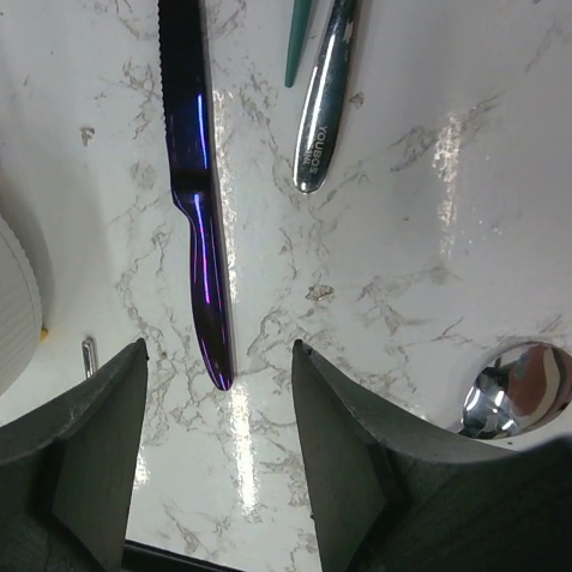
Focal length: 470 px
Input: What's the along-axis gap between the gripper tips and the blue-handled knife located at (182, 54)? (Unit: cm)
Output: 11 centimeters
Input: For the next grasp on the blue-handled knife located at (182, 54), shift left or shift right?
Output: Left
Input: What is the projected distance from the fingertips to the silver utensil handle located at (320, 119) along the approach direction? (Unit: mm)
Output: 82 millimeters
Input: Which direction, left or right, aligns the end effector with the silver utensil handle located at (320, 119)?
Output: Right
